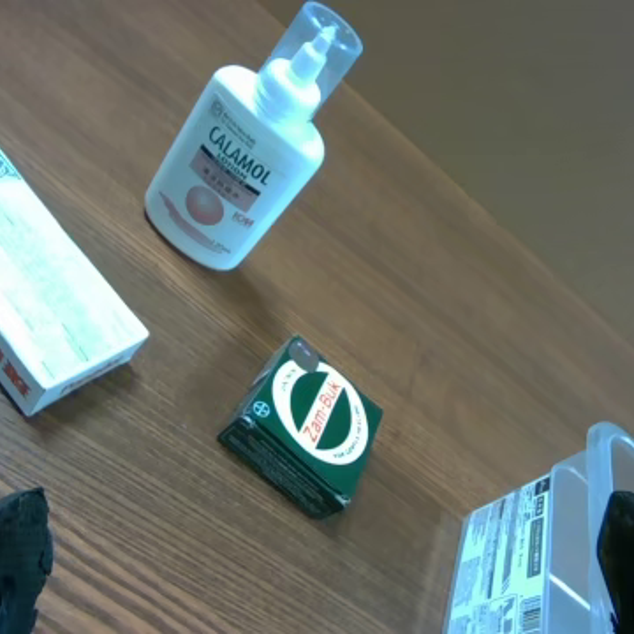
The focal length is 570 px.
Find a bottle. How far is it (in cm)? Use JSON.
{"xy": [243, 159], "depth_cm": 26.0}
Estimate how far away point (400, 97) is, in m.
0.575
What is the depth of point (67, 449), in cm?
21.4
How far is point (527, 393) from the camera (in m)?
0.450
